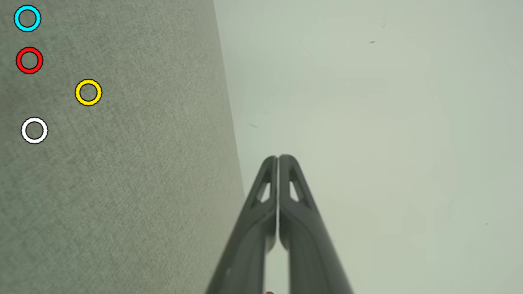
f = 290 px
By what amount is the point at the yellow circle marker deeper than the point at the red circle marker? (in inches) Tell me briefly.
Around 1.3 inches deeper.

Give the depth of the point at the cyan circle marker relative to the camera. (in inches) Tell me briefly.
The camera is 5.6 inches from the point at the cyan circle marker.

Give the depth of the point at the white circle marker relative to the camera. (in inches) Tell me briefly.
About 5.7 inches from the camera.

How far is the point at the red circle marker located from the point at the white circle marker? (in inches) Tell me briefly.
~1.3 inches

